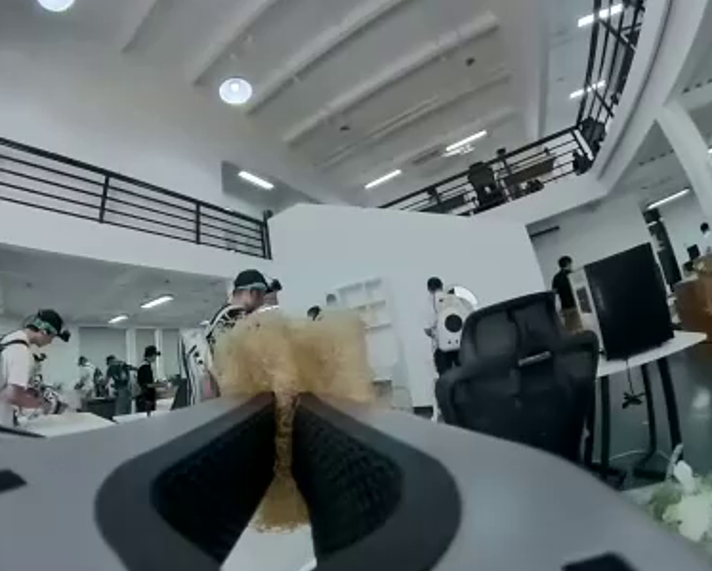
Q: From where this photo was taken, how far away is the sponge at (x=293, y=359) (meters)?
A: about 0.10 m
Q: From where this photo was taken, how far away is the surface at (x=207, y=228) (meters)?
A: about 3.80 m
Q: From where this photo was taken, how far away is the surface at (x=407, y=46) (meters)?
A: about 4.14 m
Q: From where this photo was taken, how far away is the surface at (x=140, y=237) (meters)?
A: about 2.80 m
